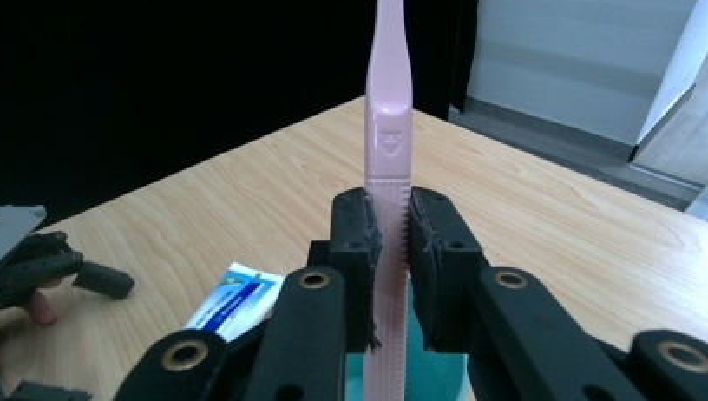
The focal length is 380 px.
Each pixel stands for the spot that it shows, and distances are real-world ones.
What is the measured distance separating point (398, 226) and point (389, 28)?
0.05 metres

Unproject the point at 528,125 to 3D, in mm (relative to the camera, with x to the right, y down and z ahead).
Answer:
(764, -327, 1641)

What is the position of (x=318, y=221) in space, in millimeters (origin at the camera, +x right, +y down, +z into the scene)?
(-35, 21, 376)

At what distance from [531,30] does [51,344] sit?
1.69m

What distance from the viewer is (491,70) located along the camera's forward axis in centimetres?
165.6

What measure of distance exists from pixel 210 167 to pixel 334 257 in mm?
438

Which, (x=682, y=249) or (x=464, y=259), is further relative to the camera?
(x=682, y=249)

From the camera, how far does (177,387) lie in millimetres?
51

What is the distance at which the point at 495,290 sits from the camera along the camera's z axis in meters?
0.07

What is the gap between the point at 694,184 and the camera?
4.239ft

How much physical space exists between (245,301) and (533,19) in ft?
5.21

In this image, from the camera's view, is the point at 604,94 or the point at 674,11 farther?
the point at 604,94

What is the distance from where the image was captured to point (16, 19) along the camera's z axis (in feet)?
1.83

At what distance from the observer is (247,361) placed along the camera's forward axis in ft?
0.21

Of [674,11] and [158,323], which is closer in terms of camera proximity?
[158,323]

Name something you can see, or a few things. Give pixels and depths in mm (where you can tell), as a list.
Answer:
- teal mug (422, 382)
- toothbrush (387, 136): 90 mm

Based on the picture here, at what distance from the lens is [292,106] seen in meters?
0.91

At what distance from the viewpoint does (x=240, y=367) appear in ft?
0.20
